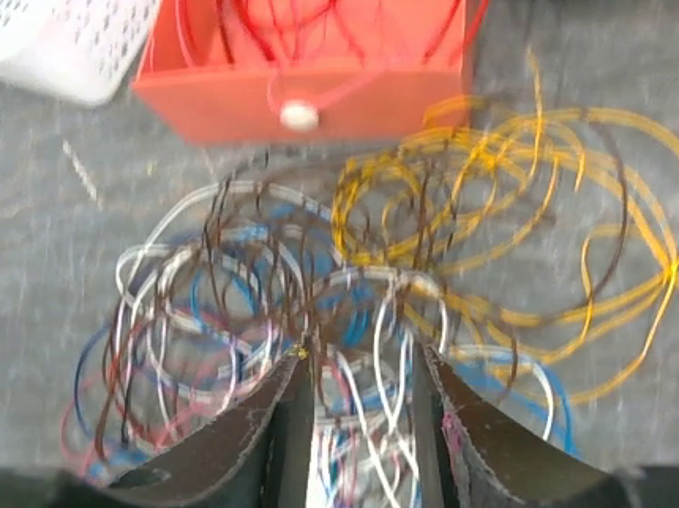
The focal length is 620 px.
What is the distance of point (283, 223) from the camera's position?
1.187 ft

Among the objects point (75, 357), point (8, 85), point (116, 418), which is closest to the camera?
point (116, 418)

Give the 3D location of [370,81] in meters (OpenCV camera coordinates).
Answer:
(0.016, -0.086, 0.310)

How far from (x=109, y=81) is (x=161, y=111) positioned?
8.1 cm

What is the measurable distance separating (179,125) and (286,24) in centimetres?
10.2

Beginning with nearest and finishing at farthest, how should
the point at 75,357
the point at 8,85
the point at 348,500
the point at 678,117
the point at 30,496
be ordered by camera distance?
the point at 30,496
the point at 348,500
the point at 678,117
the point at 75,357
the point at 8,85

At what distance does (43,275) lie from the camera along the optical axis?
40.4 centimetres

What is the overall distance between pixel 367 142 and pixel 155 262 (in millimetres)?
147

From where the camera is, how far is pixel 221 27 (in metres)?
0.429

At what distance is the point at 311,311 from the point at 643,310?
6.62 inches

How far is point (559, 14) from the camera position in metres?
0.363

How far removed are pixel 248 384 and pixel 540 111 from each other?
0.220 m

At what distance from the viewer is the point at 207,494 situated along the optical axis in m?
0.064

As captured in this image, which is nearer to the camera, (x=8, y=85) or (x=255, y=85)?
(x=255, y=85)

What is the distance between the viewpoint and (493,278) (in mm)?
316

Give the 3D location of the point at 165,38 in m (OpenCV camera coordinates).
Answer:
(-0.103, -0.127, 0.373)

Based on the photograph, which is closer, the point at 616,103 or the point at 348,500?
the point at 348,500

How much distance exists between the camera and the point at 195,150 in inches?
15.91

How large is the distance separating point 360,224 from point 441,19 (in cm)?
14.1

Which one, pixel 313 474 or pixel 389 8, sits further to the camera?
pixel 389 8

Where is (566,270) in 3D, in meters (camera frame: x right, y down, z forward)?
(0.115, 0.008, 0.307)

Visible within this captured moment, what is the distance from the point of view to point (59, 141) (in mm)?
443

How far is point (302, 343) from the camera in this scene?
330mm
